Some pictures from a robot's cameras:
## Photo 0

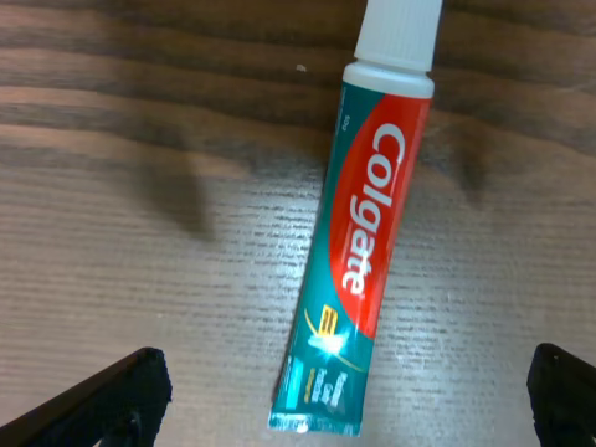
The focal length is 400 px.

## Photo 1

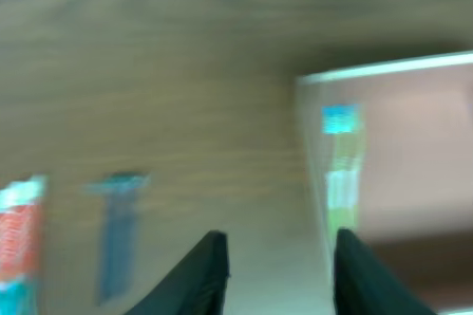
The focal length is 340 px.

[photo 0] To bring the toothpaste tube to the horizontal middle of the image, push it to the left.
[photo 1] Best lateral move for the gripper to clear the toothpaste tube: right.
